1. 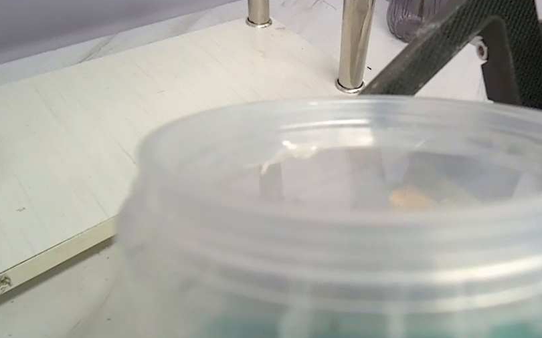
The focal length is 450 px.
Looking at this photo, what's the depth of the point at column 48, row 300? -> 38.3 cm
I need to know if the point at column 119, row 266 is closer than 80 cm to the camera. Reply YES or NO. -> YES
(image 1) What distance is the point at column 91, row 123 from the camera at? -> 42.3 cm
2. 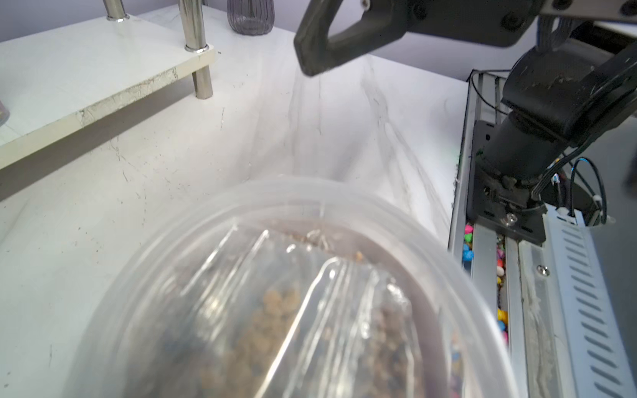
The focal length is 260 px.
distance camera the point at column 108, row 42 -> 30.1 cm
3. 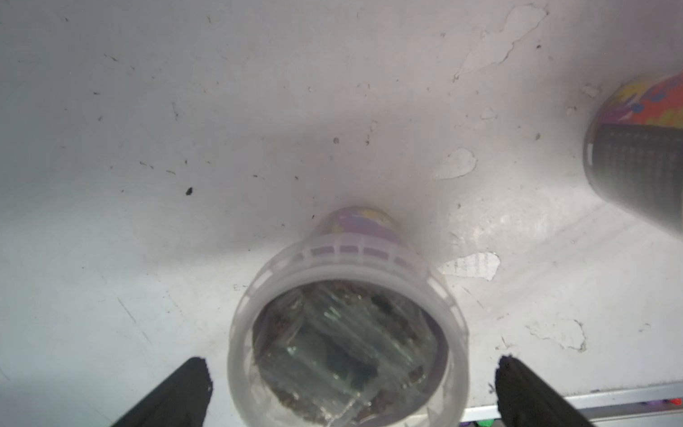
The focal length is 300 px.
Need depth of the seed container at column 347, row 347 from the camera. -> 8.9 cm
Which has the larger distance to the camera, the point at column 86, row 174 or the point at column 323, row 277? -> the point at column 86, row 174
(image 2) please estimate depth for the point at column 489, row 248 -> 27.4 cm
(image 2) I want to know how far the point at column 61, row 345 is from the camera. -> 16.4 cm
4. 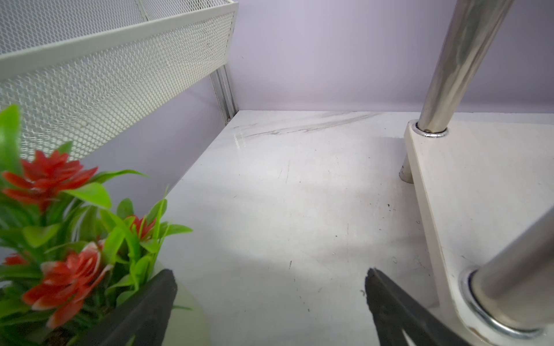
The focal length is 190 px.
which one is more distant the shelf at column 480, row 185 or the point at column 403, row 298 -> the shelf at column 480, row 185
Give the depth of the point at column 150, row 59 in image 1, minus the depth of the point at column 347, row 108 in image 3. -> 37.2 cm
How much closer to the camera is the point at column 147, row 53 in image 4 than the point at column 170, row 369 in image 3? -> 4.4 cm
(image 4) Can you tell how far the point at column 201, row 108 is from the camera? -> 41.6 cm
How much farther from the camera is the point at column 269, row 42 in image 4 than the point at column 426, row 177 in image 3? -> 26.4 cm
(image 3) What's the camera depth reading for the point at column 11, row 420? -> 20.5 cm
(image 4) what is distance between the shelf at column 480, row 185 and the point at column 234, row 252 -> 21.9 cm
